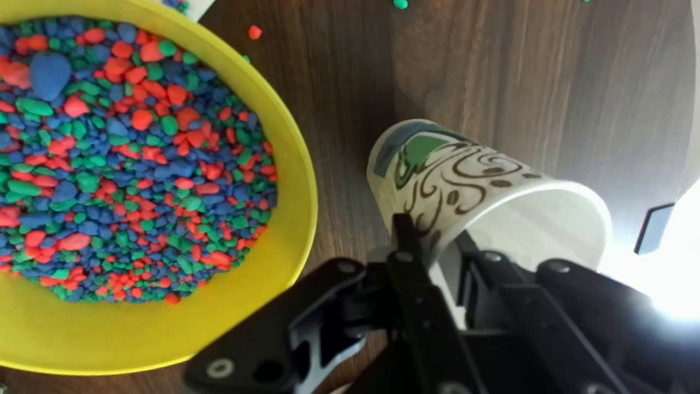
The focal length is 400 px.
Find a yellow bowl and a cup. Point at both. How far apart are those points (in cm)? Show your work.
Yellow bowl: at (64, 338), depth: about 19.5 cm
Cup: at (533, 216), depth: about 19.6 cm
Gap in the image plane: about 23.6 cm
Depth gap = 19.6 - 19.5 = 0.1 cm
Total distance = sqrt(gap in the image plane^2 + depth gap^2) = sqrt(23.6^2 + 0.1^2) = 23.6 cm
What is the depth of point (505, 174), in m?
0.159
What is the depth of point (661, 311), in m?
0.100
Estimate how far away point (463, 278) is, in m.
0.136
